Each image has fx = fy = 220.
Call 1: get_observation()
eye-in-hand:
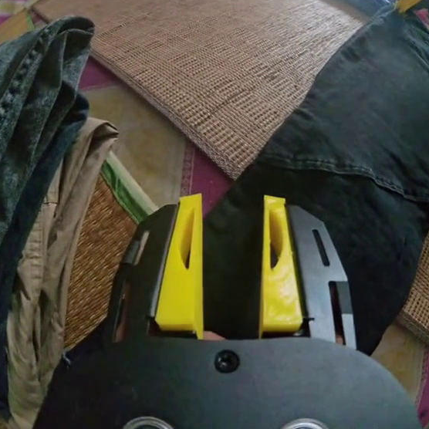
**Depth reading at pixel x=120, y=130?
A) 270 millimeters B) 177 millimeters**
A

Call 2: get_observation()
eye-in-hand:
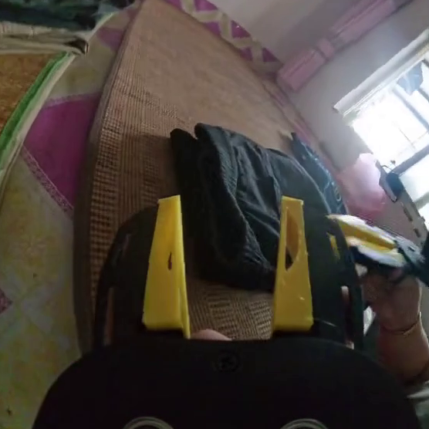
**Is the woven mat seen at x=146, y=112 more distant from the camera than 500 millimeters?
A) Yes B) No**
B

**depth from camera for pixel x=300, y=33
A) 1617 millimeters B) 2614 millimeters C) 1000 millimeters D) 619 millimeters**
A

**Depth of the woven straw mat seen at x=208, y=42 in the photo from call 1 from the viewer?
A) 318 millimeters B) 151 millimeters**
A

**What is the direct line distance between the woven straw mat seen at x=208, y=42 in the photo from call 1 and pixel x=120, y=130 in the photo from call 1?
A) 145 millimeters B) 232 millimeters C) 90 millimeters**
B

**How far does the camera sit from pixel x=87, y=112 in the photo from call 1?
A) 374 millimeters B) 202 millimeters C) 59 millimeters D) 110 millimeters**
B

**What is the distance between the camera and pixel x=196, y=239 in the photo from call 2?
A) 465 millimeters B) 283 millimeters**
B

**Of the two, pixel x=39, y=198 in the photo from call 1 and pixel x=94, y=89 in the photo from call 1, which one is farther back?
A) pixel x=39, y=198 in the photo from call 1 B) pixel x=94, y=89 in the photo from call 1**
B

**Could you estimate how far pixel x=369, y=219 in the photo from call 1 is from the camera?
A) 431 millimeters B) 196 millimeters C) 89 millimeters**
B

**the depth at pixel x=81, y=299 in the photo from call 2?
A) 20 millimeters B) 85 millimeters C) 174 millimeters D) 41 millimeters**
C

